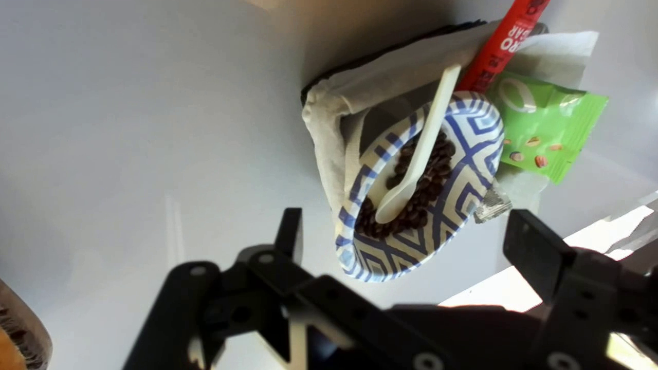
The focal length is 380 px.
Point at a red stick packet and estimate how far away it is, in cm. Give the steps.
Pixel: (510, 35)
Edges: (490, 36), (514, 53)
Size in the image = sqrt((514 - 490)**2 + (53 - 36)**2) = 29 px
Actual size ~ 1.9 cm
Distance = focal length * actual size / size in the image = 380 * 1.9 / 29 = 24.9 cm
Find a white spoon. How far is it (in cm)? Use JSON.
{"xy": [396, 198], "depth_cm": 27.9}
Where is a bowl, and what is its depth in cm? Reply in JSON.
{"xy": [378, 260], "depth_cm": 28.4}
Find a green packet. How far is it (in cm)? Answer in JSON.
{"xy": [549, 112], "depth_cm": 26.5}
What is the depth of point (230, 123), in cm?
30.0
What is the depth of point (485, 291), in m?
0.60
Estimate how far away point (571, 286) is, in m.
0.10
